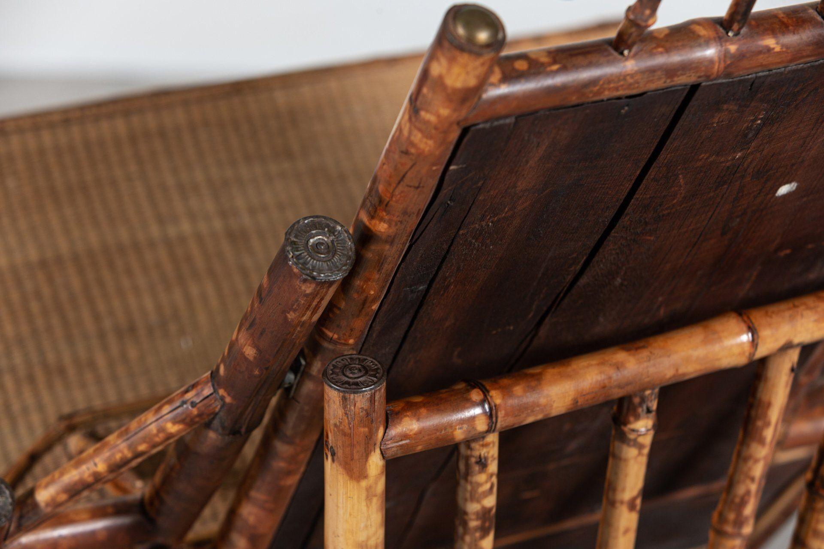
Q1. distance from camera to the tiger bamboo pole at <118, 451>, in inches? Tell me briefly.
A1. The range from the camera to the tiger bamboo pole at <118, 451> is 28.7 in.

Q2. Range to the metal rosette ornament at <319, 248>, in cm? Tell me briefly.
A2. The z-distance from the camera to the metal rosette ornament at <319, 248> is 62.2 cm.

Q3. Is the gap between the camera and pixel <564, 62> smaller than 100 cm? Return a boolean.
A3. true

